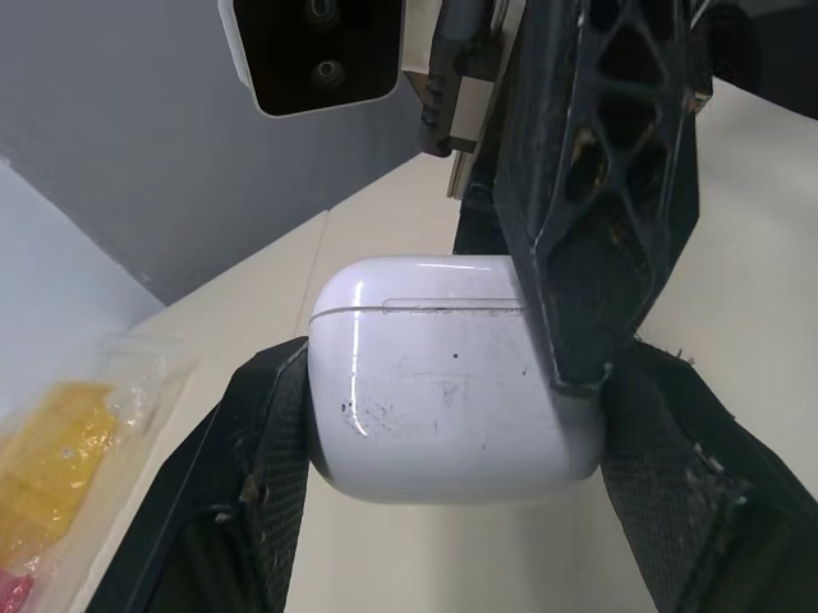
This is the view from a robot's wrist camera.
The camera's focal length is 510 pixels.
In camera coordinates, the earbud case has a depth of 0.08 metres.
The earbud case is roughly 0.04 metres across.
